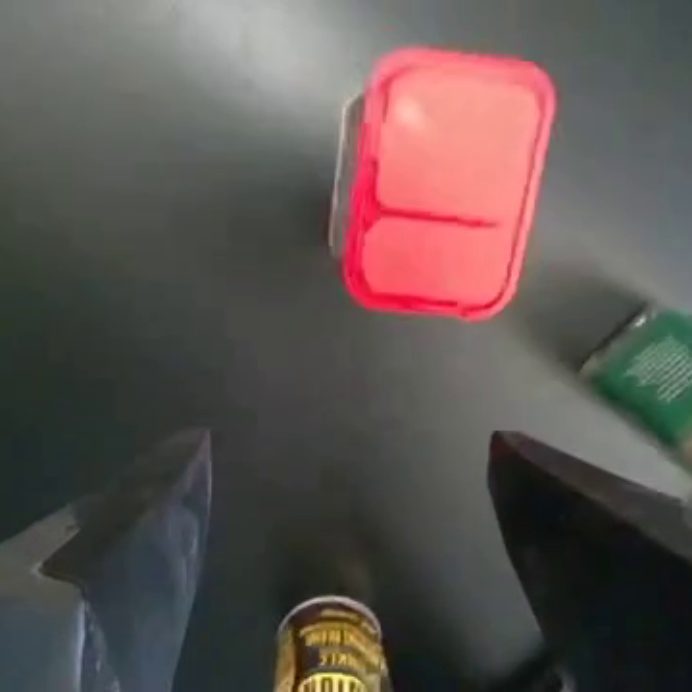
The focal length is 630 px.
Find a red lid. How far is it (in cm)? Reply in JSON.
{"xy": [452, 137], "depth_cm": 14.0}
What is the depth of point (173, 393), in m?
0.27
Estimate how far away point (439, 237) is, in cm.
14.7
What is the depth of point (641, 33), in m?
0.23
